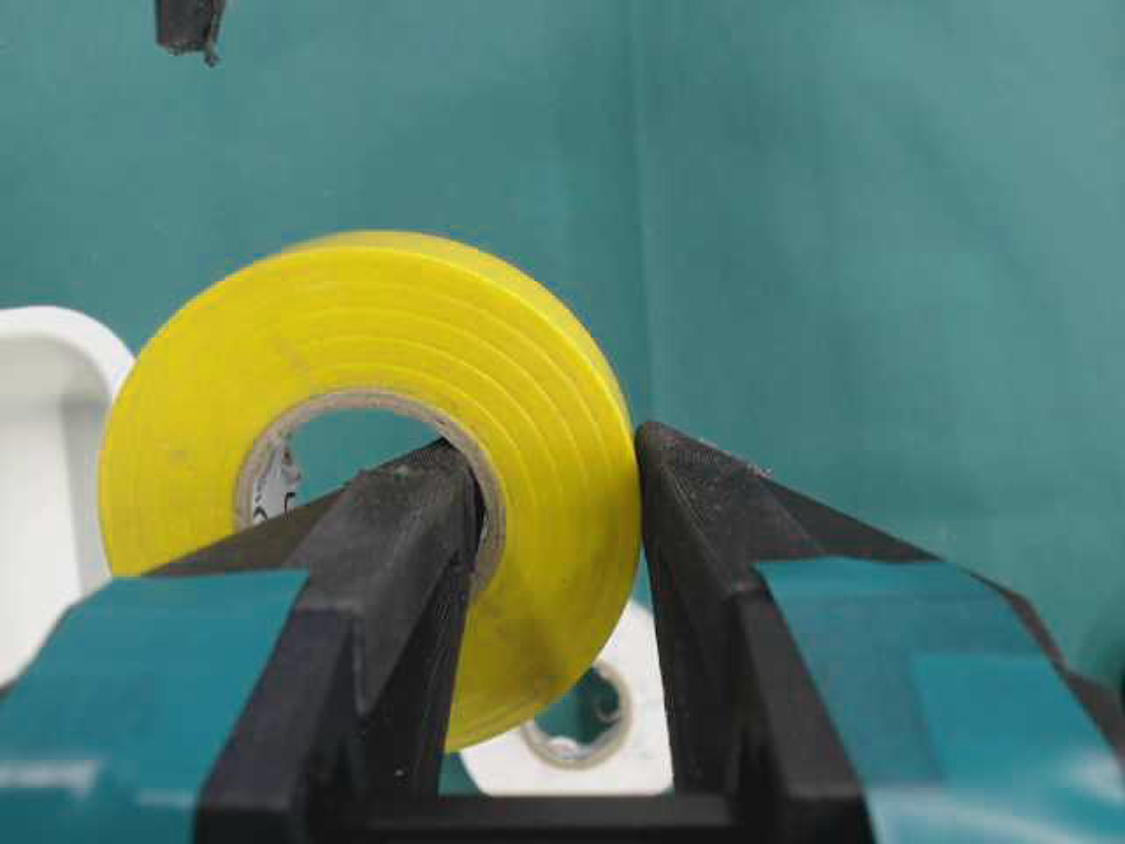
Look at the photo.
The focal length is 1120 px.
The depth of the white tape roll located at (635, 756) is 0.35 m.
